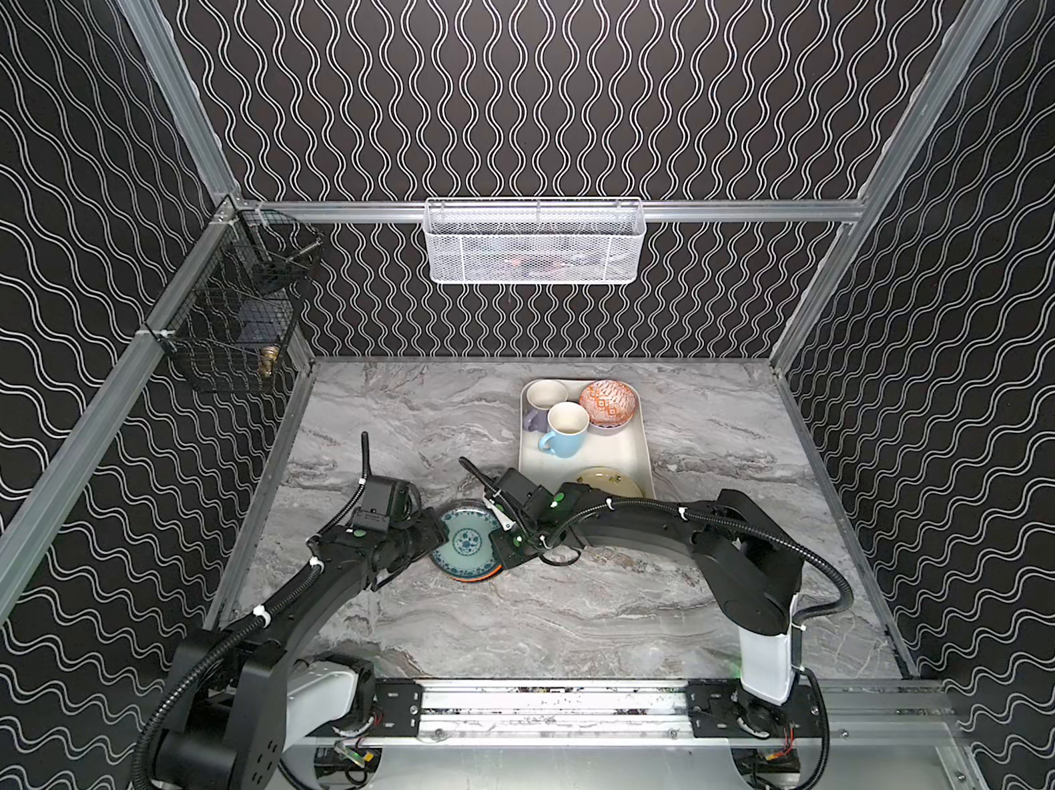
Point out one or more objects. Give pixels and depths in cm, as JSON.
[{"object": "orange patterned bowl", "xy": [607, 403], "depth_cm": 108.6}, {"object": "lavender mug", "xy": [542, 395], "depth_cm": 107.8}, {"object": "black wire basket", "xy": [227, 328], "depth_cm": 94.8}, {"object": "aluminium base rail", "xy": [492, 715], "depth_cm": 76.5}]
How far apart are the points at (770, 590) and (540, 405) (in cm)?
59.6
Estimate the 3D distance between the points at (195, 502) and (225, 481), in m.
0.078
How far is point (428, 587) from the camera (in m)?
0.883
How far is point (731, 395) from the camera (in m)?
1.164
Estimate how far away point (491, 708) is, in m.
0.770
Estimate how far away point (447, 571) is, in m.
0.874
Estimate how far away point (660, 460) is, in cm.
104.9
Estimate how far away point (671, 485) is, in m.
1.011
